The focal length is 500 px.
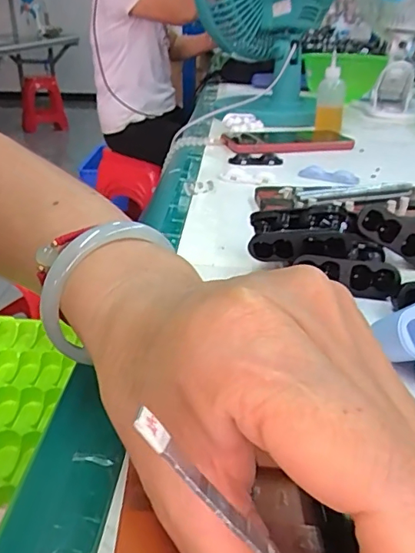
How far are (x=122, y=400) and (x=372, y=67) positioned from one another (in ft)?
3.633

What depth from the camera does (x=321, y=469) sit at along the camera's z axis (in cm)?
8.9

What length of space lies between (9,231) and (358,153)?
52.6 cm

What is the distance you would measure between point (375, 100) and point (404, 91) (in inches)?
2.08

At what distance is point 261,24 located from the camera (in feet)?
2.535

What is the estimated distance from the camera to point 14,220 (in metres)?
0.220

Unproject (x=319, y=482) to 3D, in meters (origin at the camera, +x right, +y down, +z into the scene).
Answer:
(0.020, 0.037, 0.091)

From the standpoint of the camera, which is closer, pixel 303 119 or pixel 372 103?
pixel 303 119

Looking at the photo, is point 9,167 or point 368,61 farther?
point 368,61

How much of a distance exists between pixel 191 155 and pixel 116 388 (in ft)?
1.822

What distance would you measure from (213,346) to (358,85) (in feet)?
3.780

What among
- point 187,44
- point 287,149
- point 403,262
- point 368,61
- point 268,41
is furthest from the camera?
point 187,44

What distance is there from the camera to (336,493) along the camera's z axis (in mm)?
88

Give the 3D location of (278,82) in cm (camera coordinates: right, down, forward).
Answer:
(11.8, -32.3, 83.4)

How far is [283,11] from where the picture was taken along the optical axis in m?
0.765

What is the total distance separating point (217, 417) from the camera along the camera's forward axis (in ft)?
0.331

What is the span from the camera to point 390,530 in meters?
0.083

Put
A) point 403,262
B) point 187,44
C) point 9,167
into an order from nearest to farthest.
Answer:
point 9,167 < point 403,262 < point 187,44

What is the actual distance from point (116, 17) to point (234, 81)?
1.919 ft

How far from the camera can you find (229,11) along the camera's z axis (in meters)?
0.763

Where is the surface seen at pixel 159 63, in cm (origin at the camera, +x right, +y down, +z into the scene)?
(-16.8, -74.4, 174.0)

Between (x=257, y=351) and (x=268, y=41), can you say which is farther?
(x=268, y=41)

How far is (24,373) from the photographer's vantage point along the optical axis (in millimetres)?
726
